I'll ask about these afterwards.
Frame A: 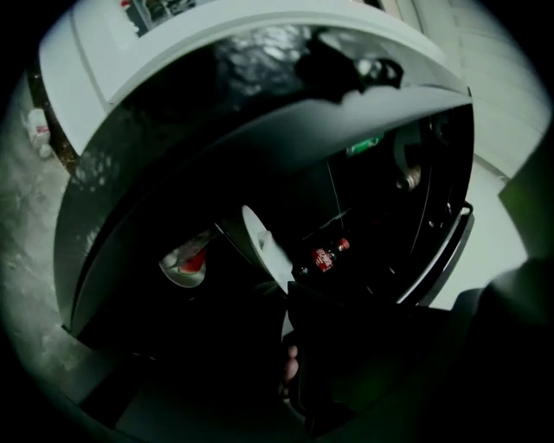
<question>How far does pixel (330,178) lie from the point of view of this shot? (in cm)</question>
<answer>29.2</answer>
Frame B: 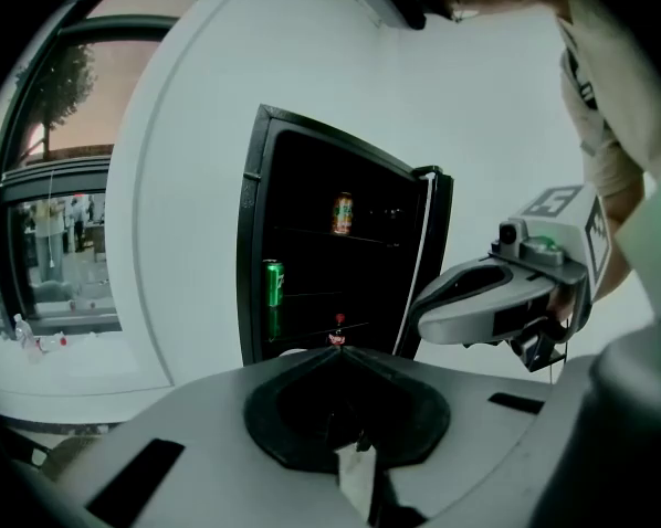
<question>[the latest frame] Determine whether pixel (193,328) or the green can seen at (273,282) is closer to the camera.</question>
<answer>green can seen at (273,282)</answer>
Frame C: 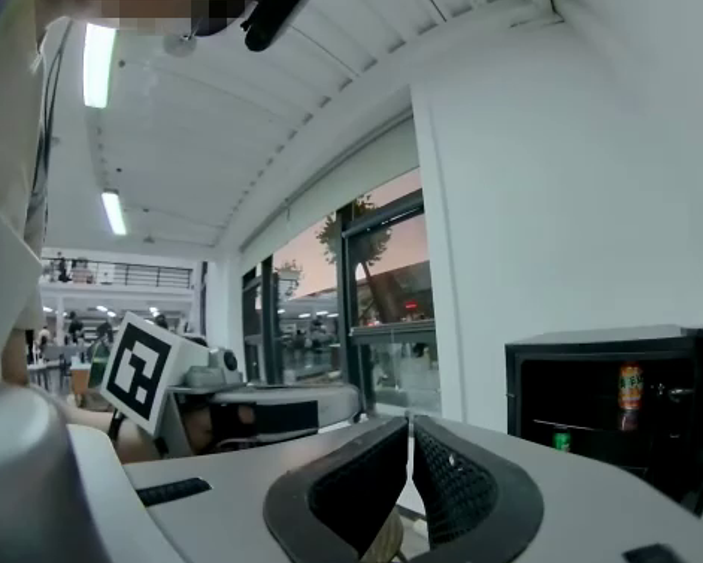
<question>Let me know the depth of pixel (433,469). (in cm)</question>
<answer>7.1</answer>
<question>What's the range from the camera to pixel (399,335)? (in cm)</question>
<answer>134.1</answer>
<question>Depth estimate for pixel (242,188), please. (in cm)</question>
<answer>291.4</answer>
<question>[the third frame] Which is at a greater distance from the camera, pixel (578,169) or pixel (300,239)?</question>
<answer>pixel (300,239)</answer>
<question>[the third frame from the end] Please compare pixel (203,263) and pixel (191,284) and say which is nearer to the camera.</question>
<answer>pixel (191,284)</answer>
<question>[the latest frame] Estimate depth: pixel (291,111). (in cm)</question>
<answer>185.2</answer>
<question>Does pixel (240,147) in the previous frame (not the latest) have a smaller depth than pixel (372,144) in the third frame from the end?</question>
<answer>no</answer>
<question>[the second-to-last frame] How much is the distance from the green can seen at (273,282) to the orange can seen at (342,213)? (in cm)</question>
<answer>24.7</answer>
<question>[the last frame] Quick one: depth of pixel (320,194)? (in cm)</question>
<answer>216.6</answer>
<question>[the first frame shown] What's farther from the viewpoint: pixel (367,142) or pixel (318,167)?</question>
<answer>pixel (318,167)</answer>
